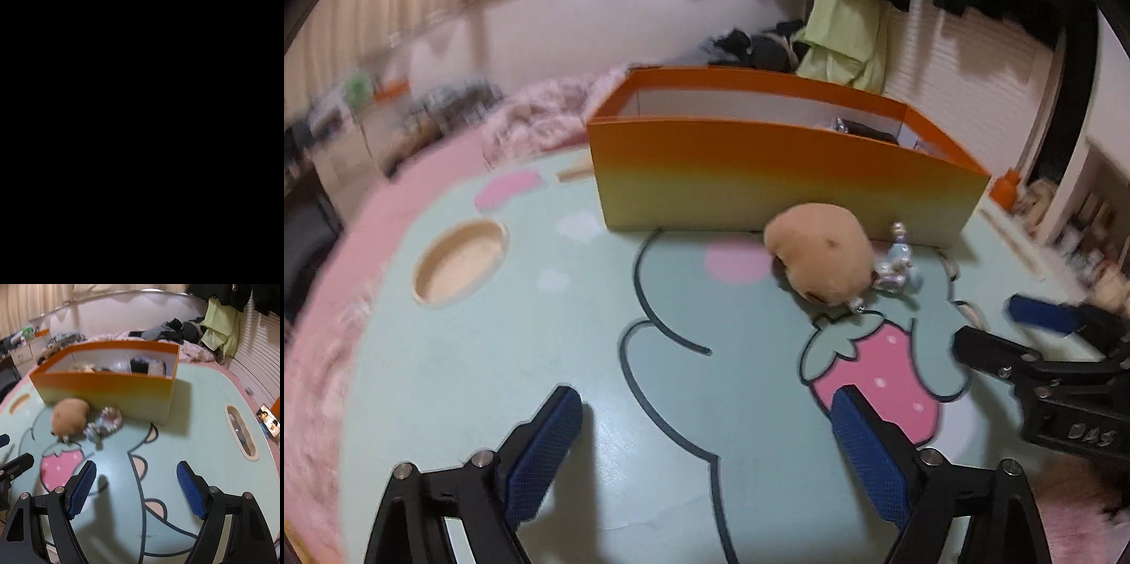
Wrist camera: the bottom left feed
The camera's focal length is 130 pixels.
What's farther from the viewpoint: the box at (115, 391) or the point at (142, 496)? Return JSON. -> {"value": "box at (115, 391)"}
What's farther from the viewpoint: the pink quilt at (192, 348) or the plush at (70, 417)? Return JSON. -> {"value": "pink quilt"}
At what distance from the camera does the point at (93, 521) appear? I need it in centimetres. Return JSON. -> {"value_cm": 9.4}
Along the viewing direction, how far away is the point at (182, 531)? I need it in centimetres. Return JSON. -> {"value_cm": 8.6}
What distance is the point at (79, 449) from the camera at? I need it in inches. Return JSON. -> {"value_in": 5.7}
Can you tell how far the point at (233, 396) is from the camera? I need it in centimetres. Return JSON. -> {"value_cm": 20.5}
